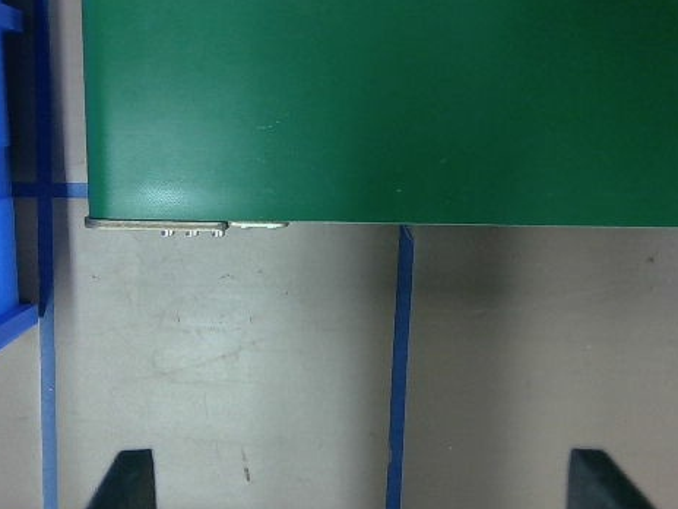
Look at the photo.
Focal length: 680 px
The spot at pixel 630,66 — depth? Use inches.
Approximately 14.3 inches

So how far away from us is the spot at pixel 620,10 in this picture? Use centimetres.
Approximately 35.8 centimetres

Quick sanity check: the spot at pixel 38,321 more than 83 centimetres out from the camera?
No

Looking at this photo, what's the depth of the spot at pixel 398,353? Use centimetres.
Approximately 46.1 centimetres

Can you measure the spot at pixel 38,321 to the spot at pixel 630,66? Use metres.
Approximately 0.397 metres

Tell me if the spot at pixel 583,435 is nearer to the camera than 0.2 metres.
No

